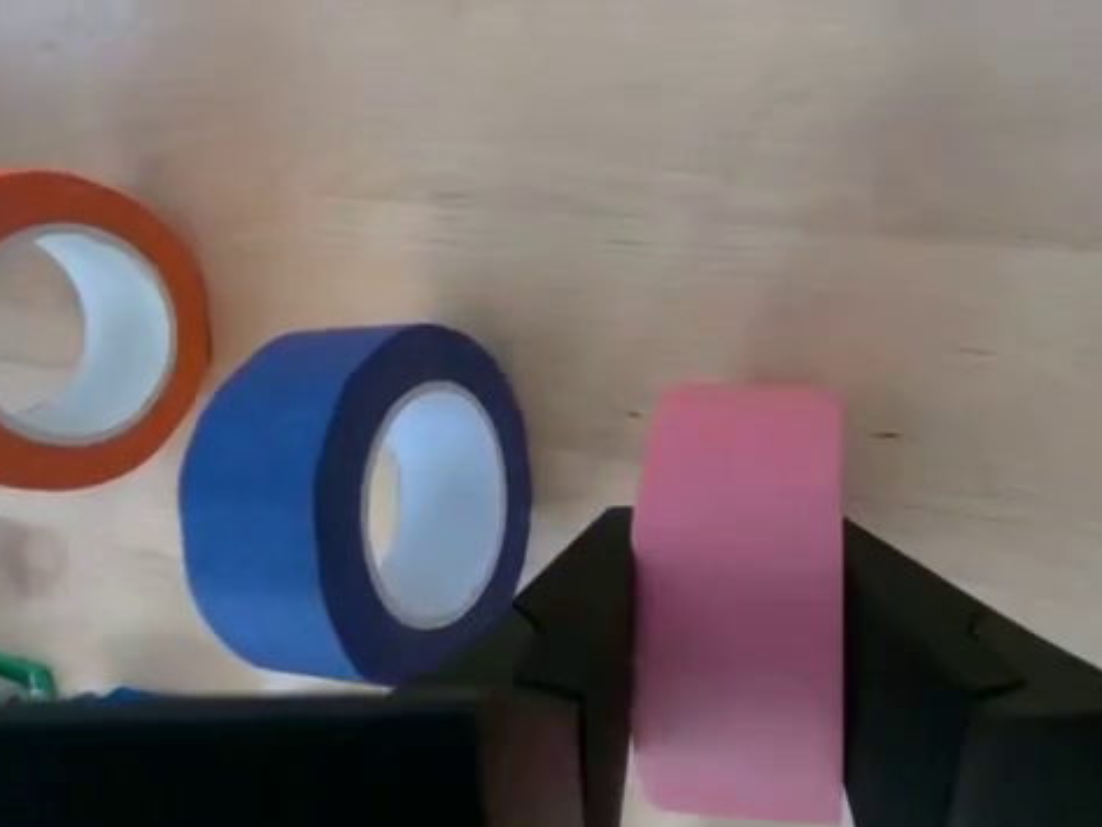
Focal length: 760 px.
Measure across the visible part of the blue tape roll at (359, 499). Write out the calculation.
Actual span: about 6.3 cm
Edges: (180, 504), (530, 504)
Span in pixels = 530 - 180 = 350 px
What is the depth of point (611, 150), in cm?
13.3
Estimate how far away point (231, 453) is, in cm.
10.5
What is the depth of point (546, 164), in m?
0.138
